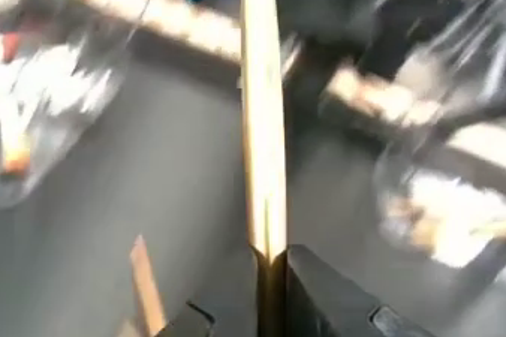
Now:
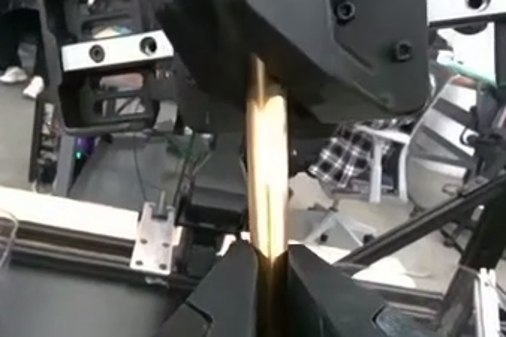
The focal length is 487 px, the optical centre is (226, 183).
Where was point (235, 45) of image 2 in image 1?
moved
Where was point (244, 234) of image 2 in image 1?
[359, 68]
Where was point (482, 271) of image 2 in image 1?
out of view
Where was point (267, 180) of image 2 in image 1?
moved
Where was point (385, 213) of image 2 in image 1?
hidden
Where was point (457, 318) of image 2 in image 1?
out of view
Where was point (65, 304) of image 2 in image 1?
[179, 93]
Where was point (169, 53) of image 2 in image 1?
out of view
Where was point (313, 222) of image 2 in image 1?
hidden
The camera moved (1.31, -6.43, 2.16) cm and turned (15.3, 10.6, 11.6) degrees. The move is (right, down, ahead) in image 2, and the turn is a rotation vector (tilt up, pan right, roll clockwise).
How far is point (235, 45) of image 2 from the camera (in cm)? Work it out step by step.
Same point in image 1: it moved, so can't triangulate
Depth ≈ 9.5 cm
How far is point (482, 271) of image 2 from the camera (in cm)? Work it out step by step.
Same point in image 1: out of view, so can't triangulate
Depth ≈ 62.2 cm
